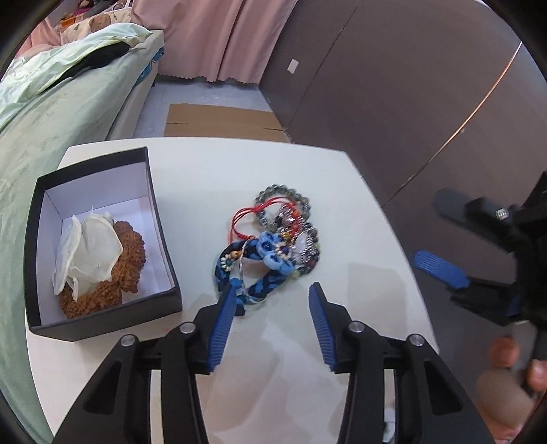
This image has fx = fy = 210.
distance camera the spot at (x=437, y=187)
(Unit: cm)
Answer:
46.6 cm
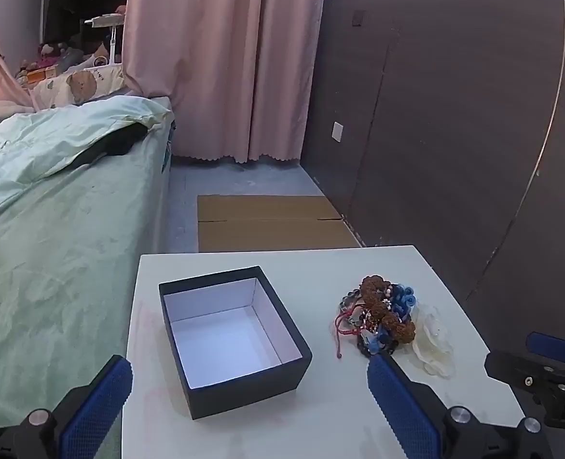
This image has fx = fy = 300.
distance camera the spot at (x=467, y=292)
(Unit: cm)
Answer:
73.1 cm
